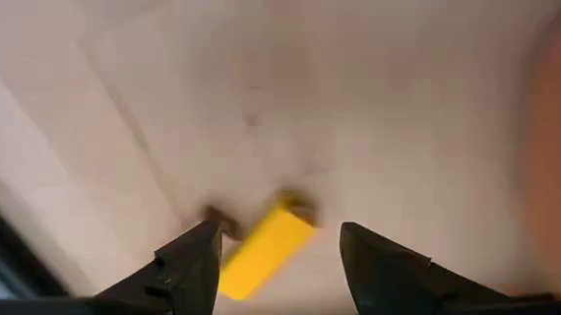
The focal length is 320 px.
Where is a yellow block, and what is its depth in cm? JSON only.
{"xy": [282, 231], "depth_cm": 16.1}
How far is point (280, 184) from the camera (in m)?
0.164
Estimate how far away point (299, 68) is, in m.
0.134
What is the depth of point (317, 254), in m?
0.185
